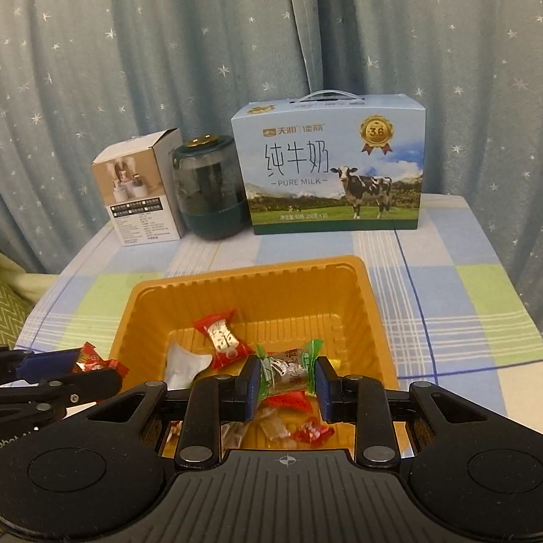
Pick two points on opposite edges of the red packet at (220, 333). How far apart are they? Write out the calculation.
Physical size ≈ 5.7 cm
Edge pixels: (212, 314), (233, 362)
Size in the image = √((233 - 212)² + (362 - 314)²) = 52 px
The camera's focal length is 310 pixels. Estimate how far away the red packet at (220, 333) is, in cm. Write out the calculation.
Depth = focal length · physical size / size in the image = 310 · 5.7 / 52 = 34.0 cm
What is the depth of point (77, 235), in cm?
84.5
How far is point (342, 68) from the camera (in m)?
0.502
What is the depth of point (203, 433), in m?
0.064
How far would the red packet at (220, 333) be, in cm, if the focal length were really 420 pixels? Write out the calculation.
Depth = focal length · physical size / size in the image = 420 · 5.7 / 52 = 46.0 cm
